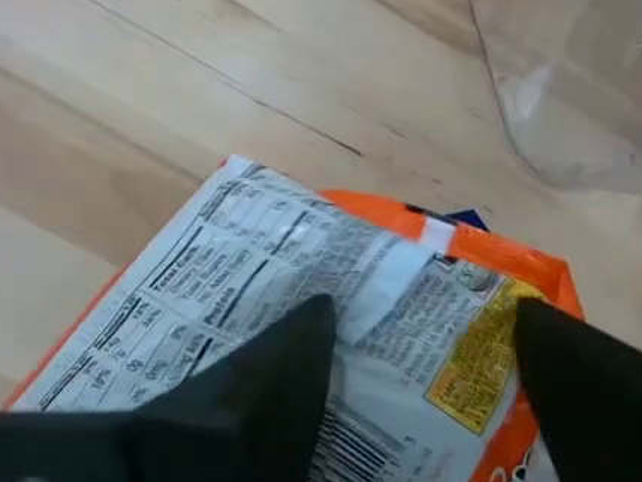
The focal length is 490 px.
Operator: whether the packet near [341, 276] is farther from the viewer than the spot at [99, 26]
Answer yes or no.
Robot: No.
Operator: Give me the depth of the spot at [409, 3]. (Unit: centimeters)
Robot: 12.0
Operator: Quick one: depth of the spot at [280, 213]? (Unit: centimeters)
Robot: 10.5
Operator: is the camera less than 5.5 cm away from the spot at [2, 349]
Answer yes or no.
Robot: No.
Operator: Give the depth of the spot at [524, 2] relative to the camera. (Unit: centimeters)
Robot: 12.0
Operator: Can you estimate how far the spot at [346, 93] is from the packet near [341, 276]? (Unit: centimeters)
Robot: 5.0
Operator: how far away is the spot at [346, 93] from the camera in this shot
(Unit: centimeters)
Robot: 12.1
